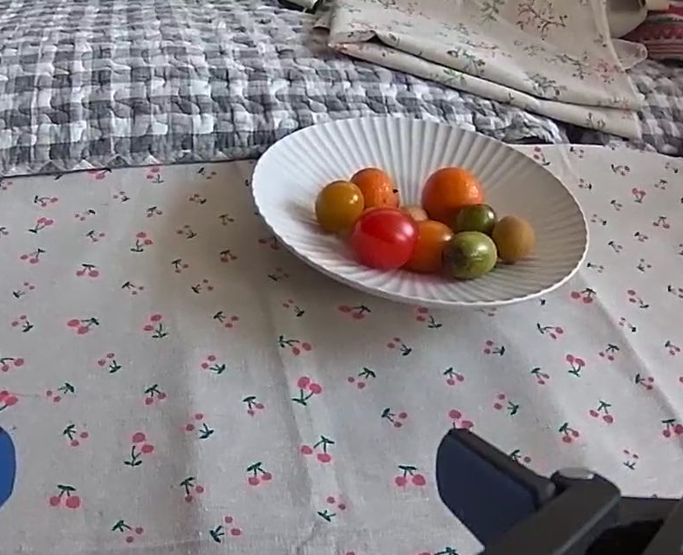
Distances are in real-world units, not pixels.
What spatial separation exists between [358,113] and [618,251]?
0.749ft

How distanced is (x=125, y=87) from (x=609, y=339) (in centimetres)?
39.4

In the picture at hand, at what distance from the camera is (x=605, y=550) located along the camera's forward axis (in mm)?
87

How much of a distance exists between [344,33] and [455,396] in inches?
13.58

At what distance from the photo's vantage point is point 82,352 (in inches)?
12.87

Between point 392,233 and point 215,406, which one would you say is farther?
point 392,233

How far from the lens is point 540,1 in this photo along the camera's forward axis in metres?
0.663

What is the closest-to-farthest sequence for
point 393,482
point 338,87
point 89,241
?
point 393,482 < point 89,241 < point 338,87

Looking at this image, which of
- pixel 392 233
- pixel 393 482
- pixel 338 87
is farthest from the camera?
pixel 338 87

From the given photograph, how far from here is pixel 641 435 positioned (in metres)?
0.317

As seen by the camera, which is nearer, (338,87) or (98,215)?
(98,215)

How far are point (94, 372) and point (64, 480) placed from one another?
0.068 metres

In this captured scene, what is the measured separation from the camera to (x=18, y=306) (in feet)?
1.135

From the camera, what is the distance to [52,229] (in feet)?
1.339

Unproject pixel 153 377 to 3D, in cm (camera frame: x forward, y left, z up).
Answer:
(31.8, 9.4, -5.1)

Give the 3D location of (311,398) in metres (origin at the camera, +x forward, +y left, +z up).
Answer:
(0.321, 0.014, -0.060)

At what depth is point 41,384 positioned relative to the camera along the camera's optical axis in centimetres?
30.5

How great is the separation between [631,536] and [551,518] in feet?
0.052

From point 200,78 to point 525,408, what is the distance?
0.351 meters

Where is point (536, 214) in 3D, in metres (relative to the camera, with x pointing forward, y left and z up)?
(0.429, -0.134, 0.042)

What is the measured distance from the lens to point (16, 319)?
337mm

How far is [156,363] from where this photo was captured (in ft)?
1.066
